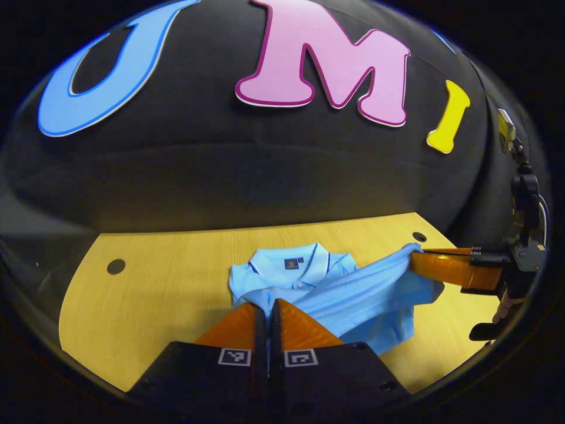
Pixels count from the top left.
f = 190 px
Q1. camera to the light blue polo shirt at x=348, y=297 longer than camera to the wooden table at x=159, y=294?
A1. Nope

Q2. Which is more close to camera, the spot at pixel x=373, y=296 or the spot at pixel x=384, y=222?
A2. The spot at pixel x=373, y=296

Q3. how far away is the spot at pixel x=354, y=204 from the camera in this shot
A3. Roughly 445 mm

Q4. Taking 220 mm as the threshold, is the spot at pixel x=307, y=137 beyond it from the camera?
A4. Yep

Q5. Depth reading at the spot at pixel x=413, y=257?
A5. Roughly 179 mm

